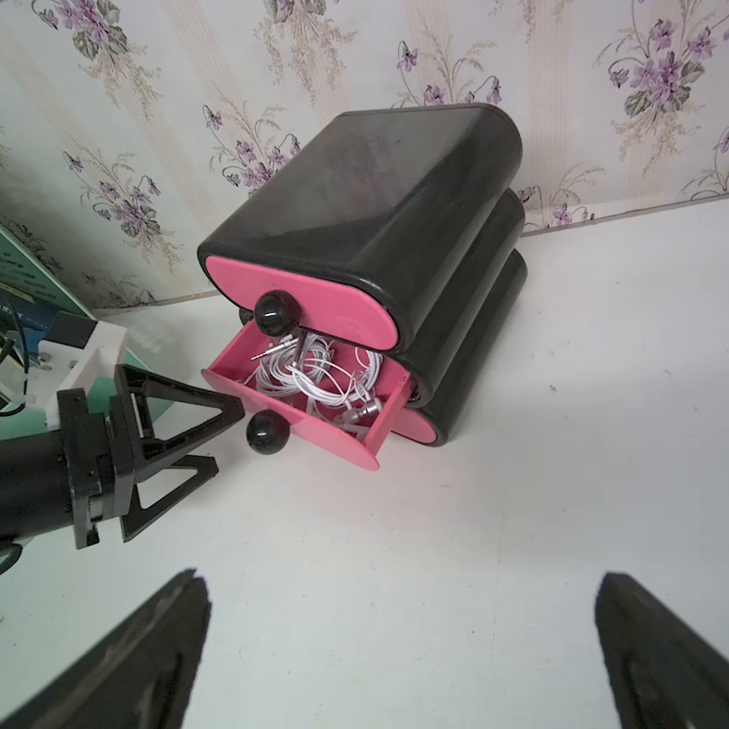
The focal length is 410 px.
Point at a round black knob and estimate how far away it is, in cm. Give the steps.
Location: (278, 310)
Endpoints: (260, 330), (293, 297)
Apparent span = sqrt((293 - 260)**2 + (330 - 297)**2) = 47 px
Real span ~ 3.0 cm
Depth = focal length * real span / apparent span = 410 * 3.0 / 47 = 26.2 cm
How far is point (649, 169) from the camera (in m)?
0.471
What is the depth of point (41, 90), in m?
0.467
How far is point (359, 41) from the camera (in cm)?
41.1
